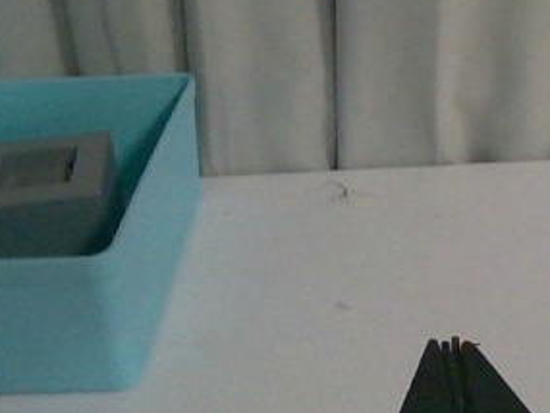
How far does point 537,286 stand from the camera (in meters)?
0.52

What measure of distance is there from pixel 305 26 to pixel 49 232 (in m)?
0.24

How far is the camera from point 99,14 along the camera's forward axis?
0.60m

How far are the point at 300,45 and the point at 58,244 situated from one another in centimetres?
23.6

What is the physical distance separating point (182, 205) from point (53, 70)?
16.1cm

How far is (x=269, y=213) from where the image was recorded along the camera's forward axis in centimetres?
62.7

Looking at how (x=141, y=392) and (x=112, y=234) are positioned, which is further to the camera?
(x=112, y=234)

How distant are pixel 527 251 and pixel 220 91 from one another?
0.885 ft

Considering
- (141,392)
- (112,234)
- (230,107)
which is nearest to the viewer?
(141,392)

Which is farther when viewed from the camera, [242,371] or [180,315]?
[180,315]

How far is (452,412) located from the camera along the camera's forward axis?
0.267 feet

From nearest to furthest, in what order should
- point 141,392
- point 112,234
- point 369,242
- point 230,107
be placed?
point 141,392 < point 112,234 < point 369,242 < point 230,107

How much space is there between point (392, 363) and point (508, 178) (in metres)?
0.24

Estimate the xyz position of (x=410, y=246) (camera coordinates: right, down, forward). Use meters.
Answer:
(0.102, 0.030, 0.574)

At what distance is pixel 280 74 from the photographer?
0.62m

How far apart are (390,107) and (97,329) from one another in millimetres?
308

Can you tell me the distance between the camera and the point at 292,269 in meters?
0.56

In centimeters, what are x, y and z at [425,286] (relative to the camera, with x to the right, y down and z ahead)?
(10.6, 5.6, 53.3)

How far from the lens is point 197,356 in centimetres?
49.7

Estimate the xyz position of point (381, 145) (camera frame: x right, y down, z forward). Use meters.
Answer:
(0.092, -0.052, 0.654)

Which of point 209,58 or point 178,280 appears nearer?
point 178,280

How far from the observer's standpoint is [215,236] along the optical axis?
1.982 feet

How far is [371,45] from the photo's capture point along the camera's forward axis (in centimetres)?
59.0
